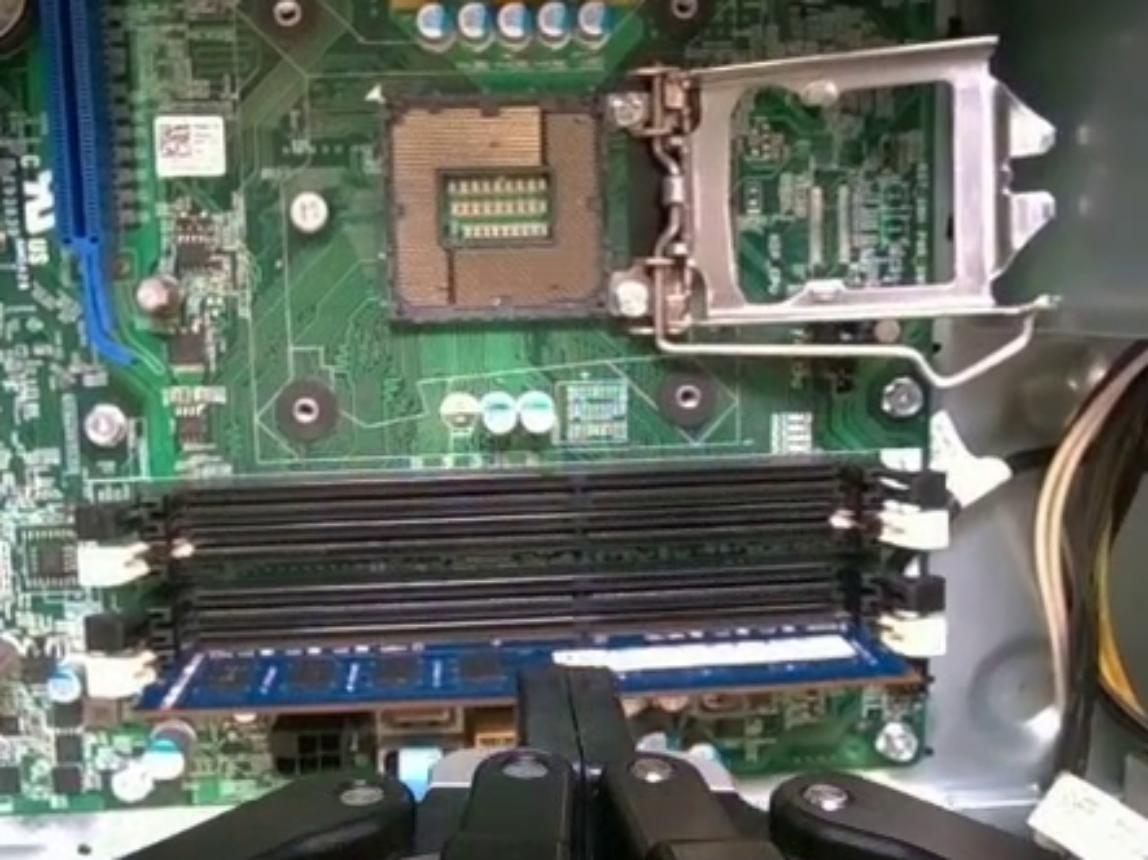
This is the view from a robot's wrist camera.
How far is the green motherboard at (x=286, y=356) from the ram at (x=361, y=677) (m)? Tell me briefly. Around 0.062 m, point to point.
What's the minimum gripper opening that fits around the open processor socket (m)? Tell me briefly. Somewhere near 0.039 m.
